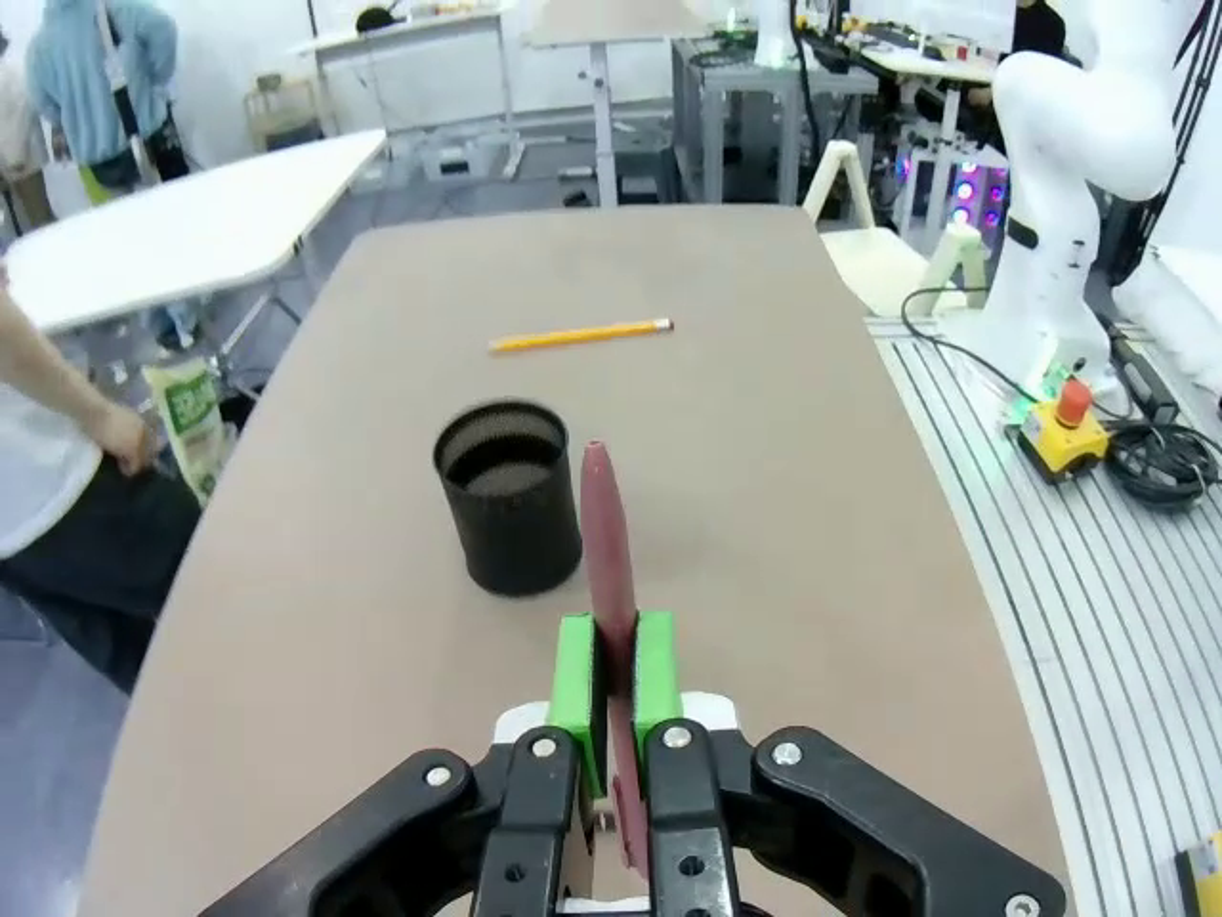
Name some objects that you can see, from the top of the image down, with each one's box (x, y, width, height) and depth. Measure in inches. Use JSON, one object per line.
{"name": "white table", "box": [290, 6, 233, 172], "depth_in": 115.5}
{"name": "white table", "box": [861, 46, 136, 204], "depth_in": 74.7}
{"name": "white table", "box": [6, 130, 380, 227], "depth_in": 38.7}
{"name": "cream folding chair", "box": [804, 141, 183, 176], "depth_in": 44.8}
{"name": "yellow pencil", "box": [491, 319, 183, 34], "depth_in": 25.5}
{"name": "white table", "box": [869, 319, 353, 598], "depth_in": 21.7}
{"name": "green snack bag", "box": [143, 357, 88, 147], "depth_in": 65.1}
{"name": "black mesh pen holder", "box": [433, 401, 149, 195], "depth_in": 18.1}

